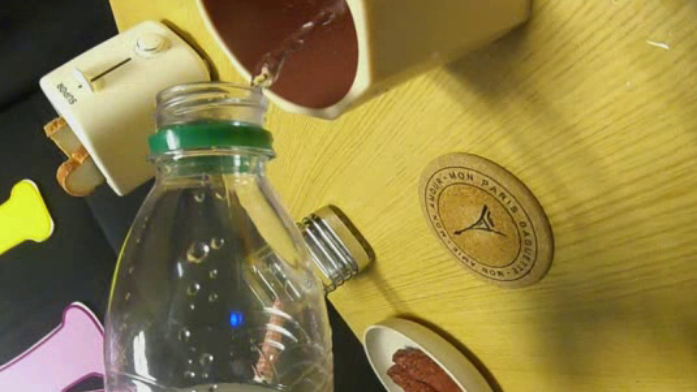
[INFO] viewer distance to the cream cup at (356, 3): 9.5 cm
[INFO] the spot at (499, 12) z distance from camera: 14.0 cm
